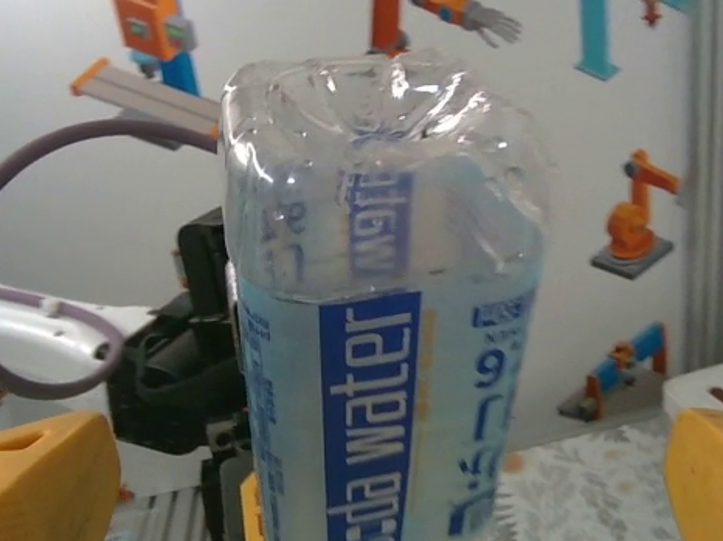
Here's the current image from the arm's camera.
Gripper needs to face the bottle. What's the shift across and up/down?
left: 0.0 centimetres, up: 3.1 centimetres
Question for the scene: gripper goes 1 centimetre ahead in its facing direction — is the bottle still beyond it? Answer yes or no.
yes
